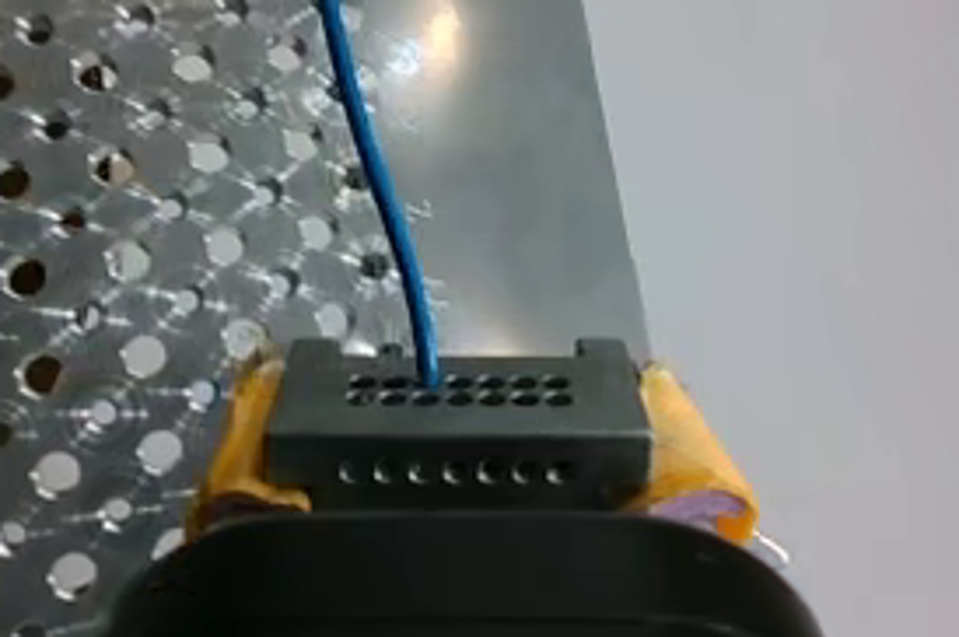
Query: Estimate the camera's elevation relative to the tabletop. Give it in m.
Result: It's 0.224 meters up.
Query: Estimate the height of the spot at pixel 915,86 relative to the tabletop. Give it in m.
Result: Its height is 0.000 meters.
